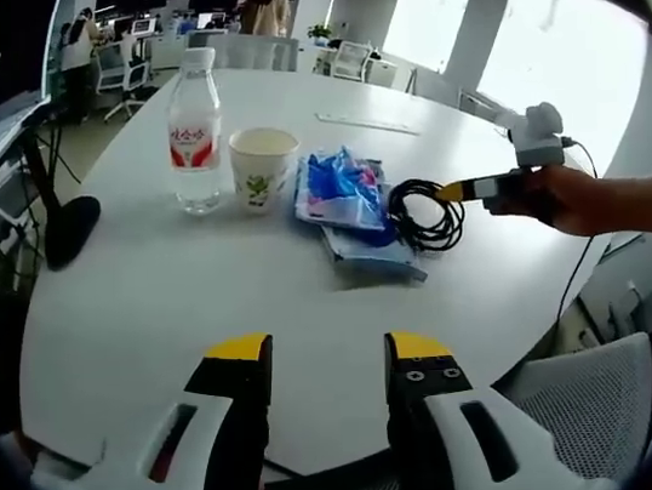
Prompt: I need the width of the paper cup.
Response: about 5.8cm

Prompt: At what distance from the camera does the paper cup appear?
Response: about 24.1cm

Prompt: Measure the straight-line distance from the bottle seen at 195,107 to the paper cup seen at 257,170.
Response: about 8.8cm

